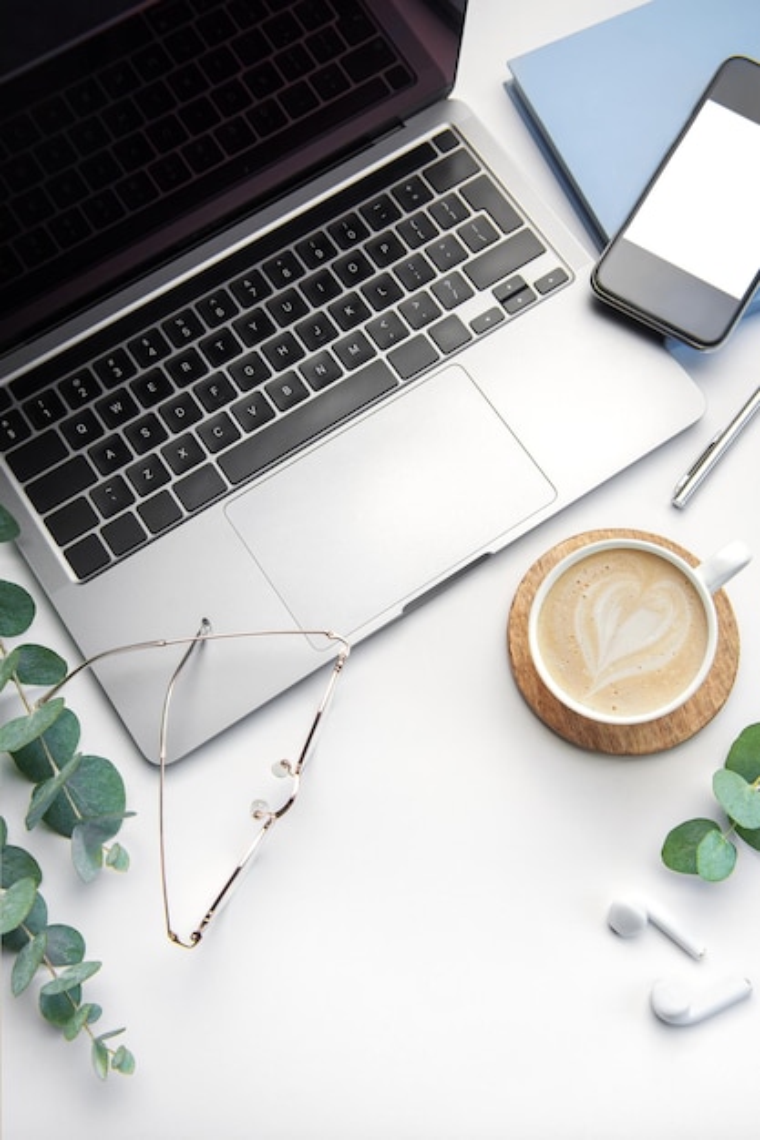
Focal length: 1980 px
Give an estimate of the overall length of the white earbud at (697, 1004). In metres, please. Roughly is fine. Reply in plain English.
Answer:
close to 0.04 m
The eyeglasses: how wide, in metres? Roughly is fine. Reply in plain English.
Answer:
Roughly 0.14 m.
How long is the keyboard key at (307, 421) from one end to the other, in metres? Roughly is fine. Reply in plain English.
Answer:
About 0.09 m.
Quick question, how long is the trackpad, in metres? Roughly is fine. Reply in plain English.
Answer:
It's 0.13 m long.
